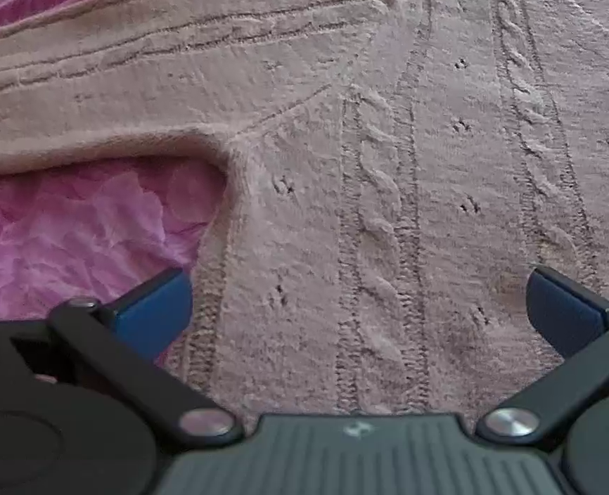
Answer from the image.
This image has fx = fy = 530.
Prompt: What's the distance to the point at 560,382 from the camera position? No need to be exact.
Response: approx. 7 centimetres

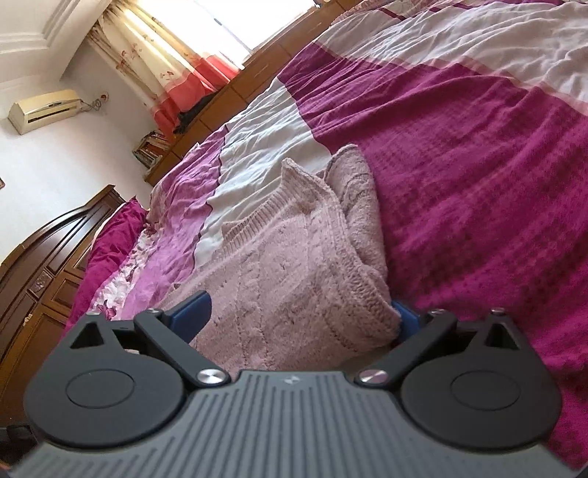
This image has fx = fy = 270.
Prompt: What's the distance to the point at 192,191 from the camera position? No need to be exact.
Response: approx. 81 centimetres

